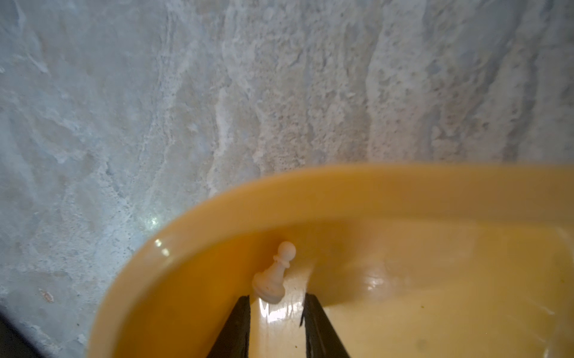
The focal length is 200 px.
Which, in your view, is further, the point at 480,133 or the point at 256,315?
the point at 256,315

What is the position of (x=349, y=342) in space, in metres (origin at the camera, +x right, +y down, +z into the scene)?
(0.038, 0.072, 0.104)

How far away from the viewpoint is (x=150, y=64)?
0.090 m

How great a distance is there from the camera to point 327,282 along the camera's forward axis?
9.7 centimetres

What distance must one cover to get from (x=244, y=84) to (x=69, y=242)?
136 mm

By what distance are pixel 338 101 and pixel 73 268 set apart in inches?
6.91

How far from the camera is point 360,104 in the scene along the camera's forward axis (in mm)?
80

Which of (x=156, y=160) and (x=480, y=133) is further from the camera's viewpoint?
(x=156, y=160)

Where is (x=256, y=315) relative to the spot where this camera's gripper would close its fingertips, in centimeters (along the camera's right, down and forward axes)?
(-0.9, 0.9, 1.0)

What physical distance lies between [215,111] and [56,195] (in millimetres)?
107

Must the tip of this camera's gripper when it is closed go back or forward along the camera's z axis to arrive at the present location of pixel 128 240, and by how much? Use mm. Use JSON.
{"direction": "forward", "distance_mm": 19}

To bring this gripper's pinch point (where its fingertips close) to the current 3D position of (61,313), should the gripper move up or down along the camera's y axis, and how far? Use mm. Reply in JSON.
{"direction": "down", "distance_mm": 25}

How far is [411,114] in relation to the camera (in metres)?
0.078

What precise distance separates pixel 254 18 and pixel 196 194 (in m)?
0.076

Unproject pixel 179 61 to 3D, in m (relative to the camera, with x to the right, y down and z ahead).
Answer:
(-0.042, -0.054, 0.088)

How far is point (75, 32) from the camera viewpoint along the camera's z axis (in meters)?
0.093

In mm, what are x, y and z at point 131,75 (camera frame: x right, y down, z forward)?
(-67, -51, 93)

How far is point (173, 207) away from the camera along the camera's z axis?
0.342ft

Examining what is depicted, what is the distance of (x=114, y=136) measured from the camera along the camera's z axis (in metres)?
0.101

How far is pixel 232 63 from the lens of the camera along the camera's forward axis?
85 mm

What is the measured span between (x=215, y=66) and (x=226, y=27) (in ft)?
0.047

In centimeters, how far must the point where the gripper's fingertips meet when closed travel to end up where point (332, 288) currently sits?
2.9

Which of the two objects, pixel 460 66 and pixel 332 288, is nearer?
pixel 460 66

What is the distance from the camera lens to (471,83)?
0.241 ft

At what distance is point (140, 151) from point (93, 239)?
6.1cm
